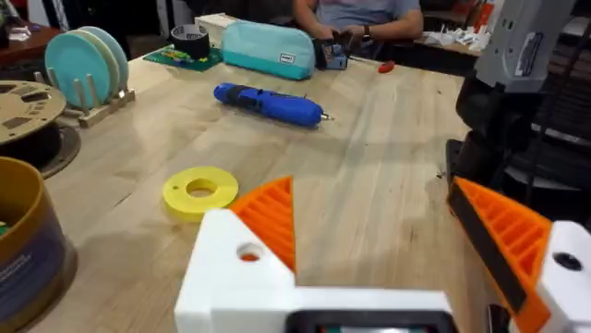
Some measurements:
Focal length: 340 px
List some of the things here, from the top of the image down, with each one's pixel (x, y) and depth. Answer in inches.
black tape roll: [191, 40]; 30.1 in
round plate: [116, 49]; 21.8 in
round plate: [104, 50]; 20.8 in
teal pencil case: [289, 53]; 29.5 in
green circuit board: [167, 55]; 31.2 in
round plate: [71, 56]; 20.9 in
round plate: [26, 107]; 17.0 in
blue electric screwdriver: [296, 110]; 22.4 in
yellow ring: [223, 186]; 16.4 in
yellow container: [34, 249]; 9.9 in

